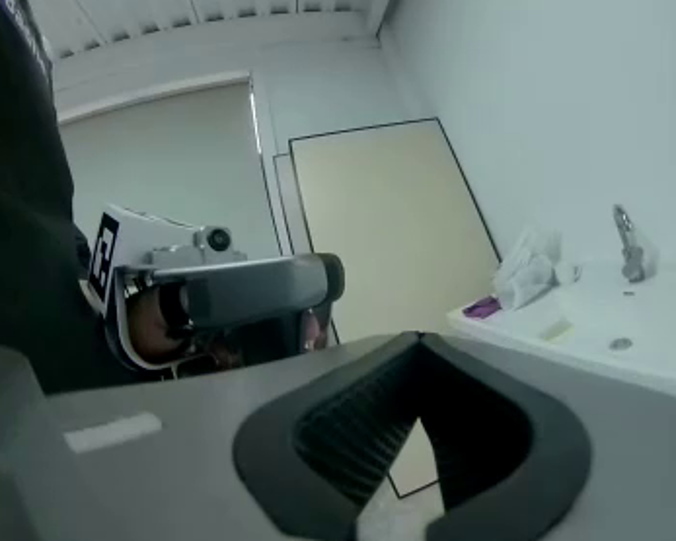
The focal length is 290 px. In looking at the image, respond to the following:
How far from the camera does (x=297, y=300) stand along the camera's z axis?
0.490ft

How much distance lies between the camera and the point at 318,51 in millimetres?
1849

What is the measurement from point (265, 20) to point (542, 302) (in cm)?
250.6

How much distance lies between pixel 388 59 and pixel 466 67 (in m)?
0.957

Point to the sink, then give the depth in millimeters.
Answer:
(630, 329), 624 millimeters

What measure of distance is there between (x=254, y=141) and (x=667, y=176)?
2160 mm

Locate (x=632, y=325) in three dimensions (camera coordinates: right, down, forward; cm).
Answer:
(83.6, 23.0, 61.7)

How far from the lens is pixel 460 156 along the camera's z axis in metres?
1.445

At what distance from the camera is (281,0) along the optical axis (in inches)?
63.54

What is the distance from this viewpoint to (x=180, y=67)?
179.4 cm

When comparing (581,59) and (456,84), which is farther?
(456,84)

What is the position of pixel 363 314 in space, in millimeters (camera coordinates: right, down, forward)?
(113, 205, 1417)

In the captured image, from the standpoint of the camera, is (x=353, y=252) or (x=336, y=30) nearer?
(x=353, y=252)

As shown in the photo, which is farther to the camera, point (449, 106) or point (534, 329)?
point (449, 106)

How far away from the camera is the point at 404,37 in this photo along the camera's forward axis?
1620 mm

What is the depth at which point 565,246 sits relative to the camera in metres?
0.928

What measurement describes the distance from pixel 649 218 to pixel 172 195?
2.421 m

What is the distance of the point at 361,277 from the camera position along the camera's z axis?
1.429 m
